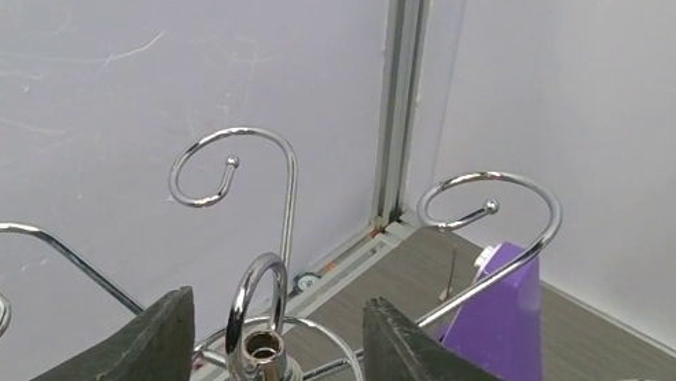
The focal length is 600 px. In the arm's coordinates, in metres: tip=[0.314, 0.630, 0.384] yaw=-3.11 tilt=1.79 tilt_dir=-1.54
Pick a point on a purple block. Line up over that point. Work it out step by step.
Purple block: pixel (493, 330)
Spot straight below the gripper: (276, 360)
Gap right in the picture ≈ 0.134 m
Gap up in the picture ≈ 0.169 m
Picture right, in the arm's axes = (cos(yaw), sin(yaw)) = (cos(-3.11), sin(-3.11)) = (-1.000, -0.032)
Picture up, in the arm's axes = (-sin(yaw), cos(yaw)) = (0.032, -1.000)
Move = gap right * picture right + gap up * picture up = 0.134 * (-1.000, -0.032) + 0.169 * (0.032, -1.000) = (-0.129, -0.173) m
New position = tip + move = (0.314, 0.630) + (-0.129, -0.173) = (0.185, 0.457) m
Length of the move = sqrt((-0.129)^2 + (-0.173)^2) = 0.216 m
Lined up to begin with (within 0.02 m)? 0.216 >= 0.02, so no
